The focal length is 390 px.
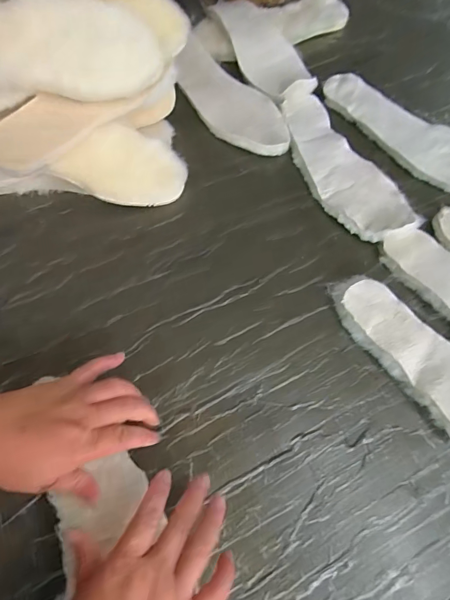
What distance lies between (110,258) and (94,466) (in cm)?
23.6

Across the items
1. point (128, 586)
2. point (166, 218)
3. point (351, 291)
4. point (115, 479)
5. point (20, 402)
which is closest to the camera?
point (128, 586)

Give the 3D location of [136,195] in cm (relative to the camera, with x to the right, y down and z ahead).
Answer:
(-11.0, -12.9, 48.7)

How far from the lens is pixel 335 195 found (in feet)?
1.694

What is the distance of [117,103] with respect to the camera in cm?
46.6

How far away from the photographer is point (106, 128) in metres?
0.469

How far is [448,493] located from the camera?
0.391m

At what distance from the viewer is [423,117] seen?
58.6 centimetres

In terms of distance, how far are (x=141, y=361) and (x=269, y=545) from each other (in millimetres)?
217

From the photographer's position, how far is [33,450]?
1.020 feet

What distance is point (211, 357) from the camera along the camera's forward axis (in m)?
0.437

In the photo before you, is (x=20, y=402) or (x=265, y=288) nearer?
(x=20, y=402)

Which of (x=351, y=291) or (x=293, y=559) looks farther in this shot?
(x=351, y=291)

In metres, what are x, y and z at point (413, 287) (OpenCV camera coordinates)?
(0.227, -0.015, 0.474)

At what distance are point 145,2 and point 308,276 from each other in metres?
0.371

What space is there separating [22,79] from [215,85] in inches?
10.53

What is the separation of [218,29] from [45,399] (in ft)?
1.913

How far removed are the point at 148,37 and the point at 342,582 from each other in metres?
0.590

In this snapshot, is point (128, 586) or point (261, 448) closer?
point (128, 586)

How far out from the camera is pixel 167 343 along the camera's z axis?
0.439 metres

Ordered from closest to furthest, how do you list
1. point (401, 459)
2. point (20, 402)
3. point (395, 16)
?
point (20, 402)
point (401, 459)
point (395, 16)

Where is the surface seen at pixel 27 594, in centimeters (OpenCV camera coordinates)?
(-16.8, 25.0, 33.5)

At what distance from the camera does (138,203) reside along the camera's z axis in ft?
1.627
